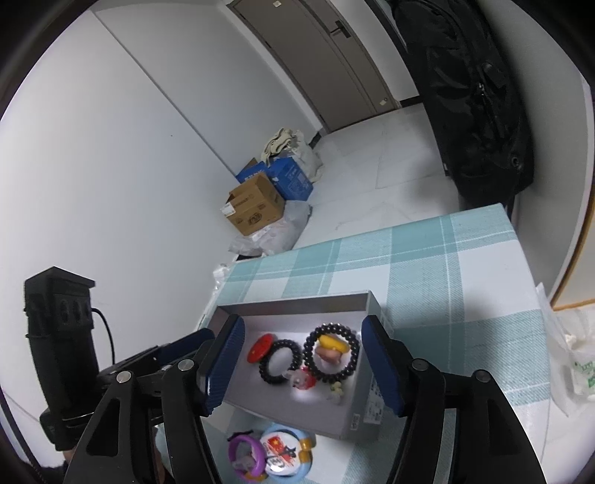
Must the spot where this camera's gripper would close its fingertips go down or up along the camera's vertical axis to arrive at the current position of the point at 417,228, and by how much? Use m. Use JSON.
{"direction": "up", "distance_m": 0.070}

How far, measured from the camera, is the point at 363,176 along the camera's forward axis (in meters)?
1.24

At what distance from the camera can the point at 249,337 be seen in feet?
0.88

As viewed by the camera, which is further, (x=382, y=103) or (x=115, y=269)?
(x=382, y=103)

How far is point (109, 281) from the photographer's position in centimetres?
69.3

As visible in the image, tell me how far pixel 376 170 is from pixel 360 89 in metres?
1.24

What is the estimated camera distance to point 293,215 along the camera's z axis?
115.4 cm

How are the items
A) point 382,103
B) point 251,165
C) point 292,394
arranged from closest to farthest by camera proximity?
1. point 292,394
2. point 251,165
3. point 382,103

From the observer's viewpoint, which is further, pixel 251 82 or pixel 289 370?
pixel 251 82

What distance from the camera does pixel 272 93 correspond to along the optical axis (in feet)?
5.49

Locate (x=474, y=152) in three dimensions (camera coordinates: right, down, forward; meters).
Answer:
(0.264, -0.165, 0.254)

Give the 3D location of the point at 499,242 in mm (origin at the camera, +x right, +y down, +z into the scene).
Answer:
(184, -15, 157)

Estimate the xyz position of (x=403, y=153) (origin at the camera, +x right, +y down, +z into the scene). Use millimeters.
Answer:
(591, -627, 1171)

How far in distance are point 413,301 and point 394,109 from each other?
233.0cm

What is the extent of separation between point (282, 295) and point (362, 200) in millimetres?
918

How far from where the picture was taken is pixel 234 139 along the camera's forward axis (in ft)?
4.29

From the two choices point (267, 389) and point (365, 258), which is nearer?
point (267, 389)

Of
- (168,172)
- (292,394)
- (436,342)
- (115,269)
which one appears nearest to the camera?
(436,342)

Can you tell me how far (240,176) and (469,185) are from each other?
1.25 metres

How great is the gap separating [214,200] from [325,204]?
0.62 m

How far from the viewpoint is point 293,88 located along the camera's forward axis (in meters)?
1.87

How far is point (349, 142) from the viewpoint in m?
1.74

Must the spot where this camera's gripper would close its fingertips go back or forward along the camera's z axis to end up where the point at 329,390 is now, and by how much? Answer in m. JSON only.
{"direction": "forward", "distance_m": 0.041}

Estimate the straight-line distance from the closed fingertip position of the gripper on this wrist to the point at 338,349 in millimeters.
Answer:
69

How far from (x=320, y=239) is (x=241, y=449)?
3.108ft

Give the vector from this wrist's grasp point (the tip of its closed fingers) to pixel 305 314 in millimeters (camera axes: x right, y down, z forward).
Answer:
(0, 11, 65)

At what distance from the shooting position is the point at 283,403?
0.595 ft
